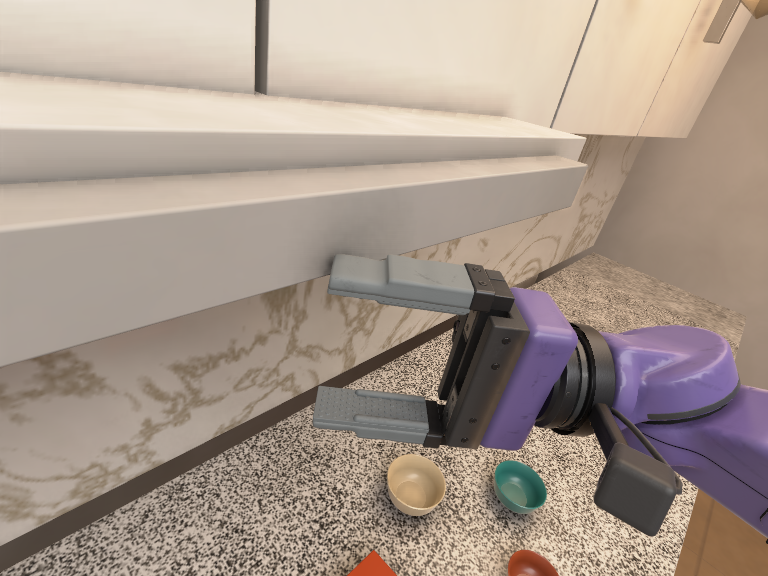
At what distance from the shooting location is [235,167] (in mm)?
199

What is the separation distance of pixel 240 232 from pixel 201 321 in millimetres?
445

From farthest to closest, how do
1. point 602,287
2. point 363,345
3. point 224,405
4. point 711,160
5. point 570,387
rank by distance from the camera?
point 711,160, point 602,287, point 363,345, point 224,405, point 570,387

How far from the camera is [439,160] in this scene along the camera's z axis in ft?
1.032

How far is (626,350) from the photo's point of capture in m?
0.228

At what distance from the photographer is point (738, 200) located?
77.39 inches

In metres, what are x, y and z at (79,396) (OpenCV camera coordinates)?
(-0.376, 0.134, 0.490)

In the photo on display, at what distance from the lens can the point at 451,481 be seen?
0.730 metres

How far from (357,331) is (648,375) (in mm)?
666

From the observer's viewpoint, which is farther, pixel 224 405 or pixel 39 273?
pixel 224 405

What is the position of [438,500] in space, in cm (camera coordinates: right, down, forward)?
(8.9, 34.8, 65.0)

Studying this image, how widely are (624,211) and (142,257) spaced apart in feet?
8.782

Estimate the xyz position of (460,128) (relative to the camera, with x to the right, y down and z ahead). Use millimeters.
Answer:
(69, -143, 355)

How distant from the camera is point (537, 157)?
16.68 inches

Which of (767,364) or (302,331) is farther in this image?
(767,364)

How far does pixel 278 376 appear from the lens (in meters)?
0.742

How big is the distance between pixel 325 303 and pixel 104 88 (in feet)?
1.766

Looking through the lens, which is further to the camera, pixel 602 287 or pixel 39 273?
pixel 602 287

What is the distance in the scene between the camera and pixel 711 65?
4.260ft

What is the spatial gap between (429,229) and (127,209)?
18.4 cm

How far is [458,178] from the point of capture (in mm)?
275

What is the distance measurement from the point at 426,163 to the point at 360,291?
143 mm

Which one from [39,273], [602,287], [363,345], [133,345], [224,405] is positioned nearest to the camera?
[39,273]
